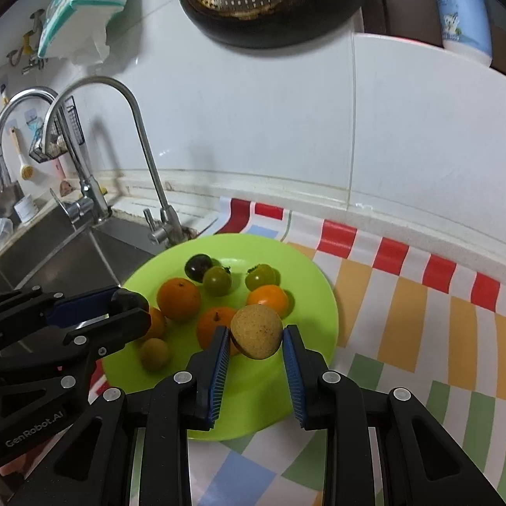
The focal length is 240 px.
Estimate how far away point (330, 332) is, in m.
0.177
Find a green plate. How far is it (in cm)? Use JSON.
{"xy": [314, 295], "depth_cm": 20.7}
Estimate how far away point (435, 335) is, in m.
0.174
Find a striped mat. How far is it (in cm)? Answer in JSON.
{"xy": [447, 331], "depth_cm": 17.4}
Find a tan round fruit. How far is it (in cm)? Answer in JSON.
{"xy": [256, 336], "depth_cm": 11.1}
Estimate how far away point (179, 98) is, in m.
0.274
